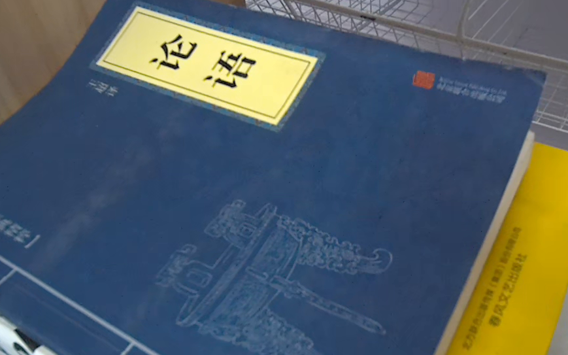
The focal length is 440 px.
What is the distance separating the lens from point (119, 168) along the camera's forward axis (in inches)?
6.36

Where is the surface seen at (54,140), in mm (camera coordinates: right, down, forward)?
(-80, -11, 180)

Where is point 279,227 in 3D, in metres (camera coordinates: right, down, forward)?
(0.000, 0.014, 0.128)

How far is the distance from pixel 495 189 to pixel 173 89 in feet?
0.40

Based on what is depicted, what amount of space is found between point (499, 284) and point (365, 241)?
0.04m

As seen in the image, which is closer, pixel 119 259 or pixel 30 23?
pixel 119 259

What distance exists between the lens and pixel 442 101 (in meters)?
0.14

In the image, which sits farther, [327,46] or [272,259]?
[327,46]

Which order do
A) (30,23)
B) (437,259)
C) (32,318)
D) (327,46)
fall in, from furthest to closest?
1. (30,23)
2. (327,46)
3. (32,318)
4. (437,259)

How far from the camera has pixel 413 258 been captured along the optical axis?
110 mm

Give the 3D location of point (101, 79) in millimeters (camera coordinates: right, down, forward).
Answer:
(-69, -34, 195)

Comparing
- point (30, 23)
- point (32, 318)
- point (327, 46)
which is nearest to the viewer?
point (32, 318)

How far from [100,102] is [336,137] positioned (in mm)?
96

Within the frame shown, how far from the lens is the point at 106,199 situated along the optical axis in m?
0.15

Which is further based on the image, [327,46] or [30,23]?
[30,23]

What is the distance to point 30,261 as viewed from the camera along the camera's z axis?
14.4 centimetres

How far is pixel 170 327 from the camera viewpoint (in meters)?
0.12

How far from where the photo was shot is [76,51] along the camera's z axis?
21.3cm

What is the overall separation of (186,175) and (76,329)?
0.05m

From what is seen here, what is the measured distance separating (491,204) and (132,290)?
0.10 metres

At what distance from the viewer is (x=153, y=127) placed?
170 millimetres

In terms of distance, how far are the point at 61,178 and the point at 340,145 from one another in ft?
0.31

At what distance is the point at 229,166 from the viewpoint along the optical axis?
0.486 ft
